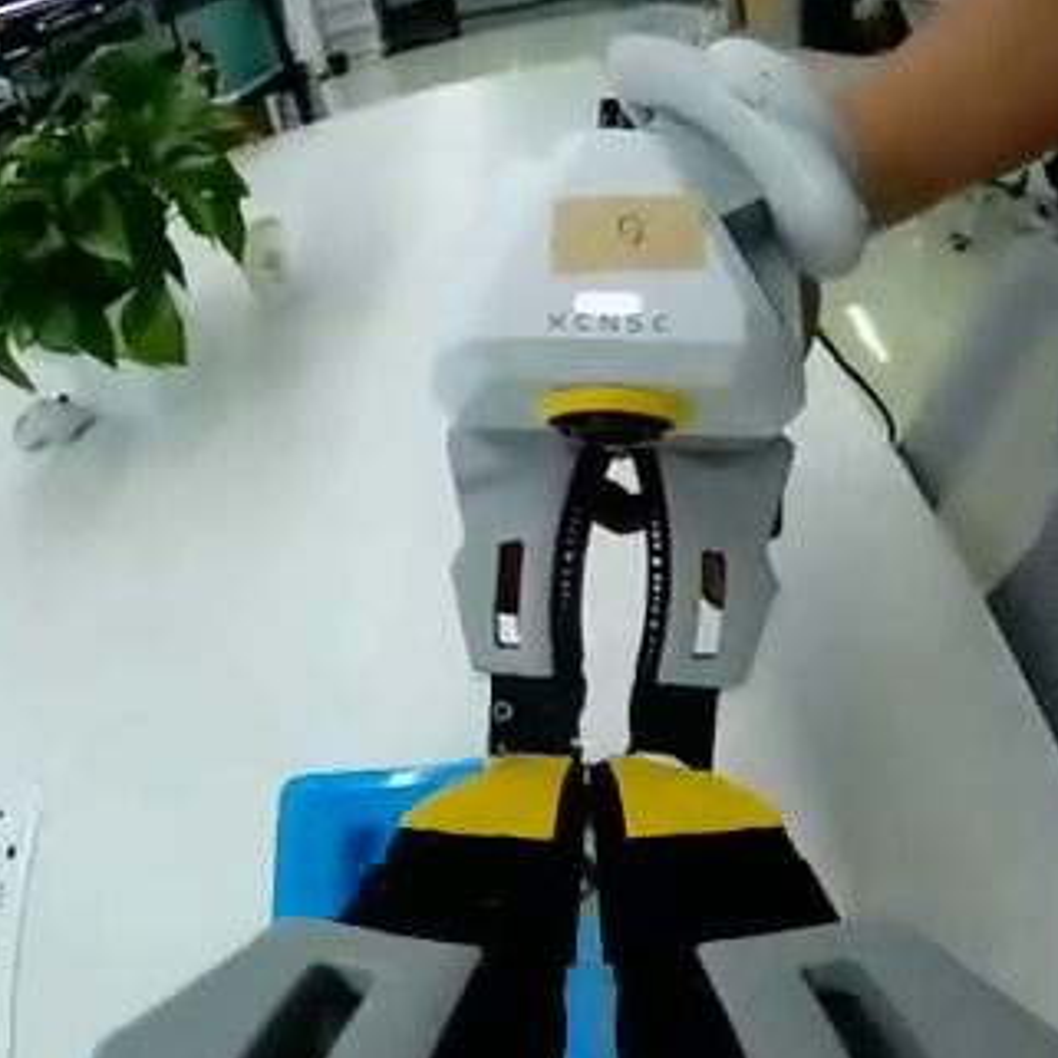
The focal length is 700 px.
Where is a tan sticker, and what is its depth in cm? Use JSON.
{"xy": [604, 229], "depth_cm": 11.0}
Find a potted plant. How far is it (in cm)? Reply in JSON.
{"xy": [77, 202], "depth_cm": 40.4}
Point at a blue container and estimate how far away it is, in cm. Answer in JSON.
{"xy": [341, 819], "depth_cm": 27.1}
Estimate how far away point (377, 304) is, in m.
0.67
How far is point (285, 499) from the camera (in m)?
0.47
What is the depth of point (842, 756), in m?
0.28
